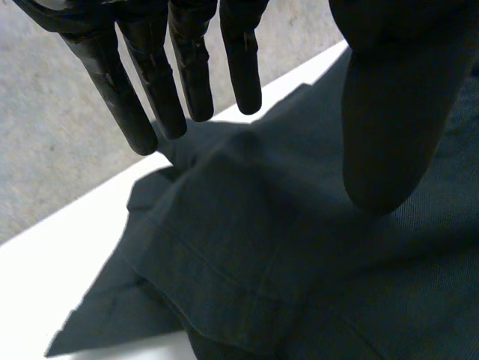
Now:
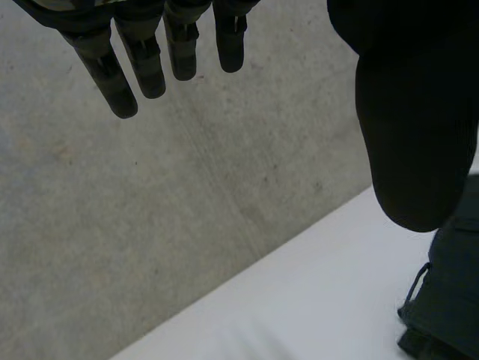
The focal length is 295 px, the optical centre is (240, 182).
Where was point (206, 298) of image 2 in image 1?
[117, 177]
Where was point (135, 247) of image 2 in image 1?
[20, 118]
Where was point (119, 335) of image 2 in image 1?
[11, 219]
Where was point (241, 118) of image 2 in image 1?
out of view
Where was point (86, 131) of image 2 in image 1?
out of view
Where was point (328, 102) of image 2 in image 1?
out of view
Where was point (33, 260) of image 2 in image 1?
out of view
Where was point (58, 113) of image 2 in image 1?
out of view
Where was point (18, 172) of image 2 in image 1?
out of view
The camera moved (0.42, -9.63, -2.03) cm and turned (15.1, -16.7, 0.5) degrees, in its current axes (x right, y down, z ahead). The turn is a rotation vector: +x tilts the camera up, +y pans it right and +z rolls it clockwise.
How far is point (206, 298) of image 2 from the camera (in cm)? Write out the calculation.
In image 1: (117, 177)
Lens distortion: small
Corrected for the turn = (117, 177) rotated by (-15.1, 16.7, -0.5) degrees = (208, 255)
Parallax in y = 255 − 298 = -43 px
Pixels from centre = 255 − 182 = 73 px
Depth = (focal length × move down − pixels from centre × move ahead) / parallax = (295 × (-9.63) − 73 × (-2.03)) / (-43) = (-2840.85 − (-148.19)) / (-43) = -2692.66 / (-43) = 62.6 cm
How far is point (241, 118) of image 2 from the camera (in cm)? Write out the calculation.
In image 1: out of view, so can't triangulate
Depth by eye ≈ 67.6 cm
